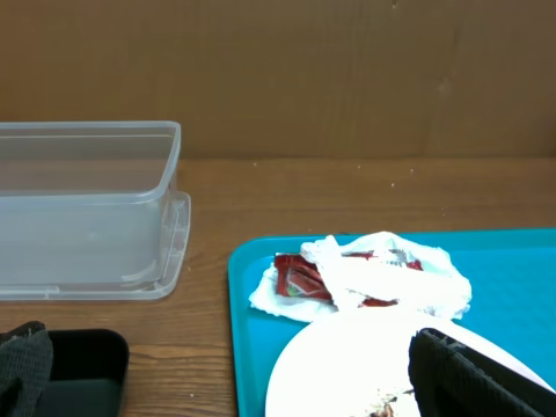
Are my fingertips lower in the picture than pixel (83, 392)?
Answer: No.
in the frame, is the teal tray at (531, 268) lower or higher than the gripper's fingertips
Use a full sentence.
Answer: In the frame, the teal tray at (531, 268) appears higher than the gripper's fingertips.
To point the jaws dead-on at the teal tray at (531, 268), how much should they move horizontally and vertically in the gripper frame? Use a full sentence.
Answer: The sideways and vertical offset from the gripper's axis to the teal tray at (531, 268) is 30.0 cm to the right and 14.5 cm down.
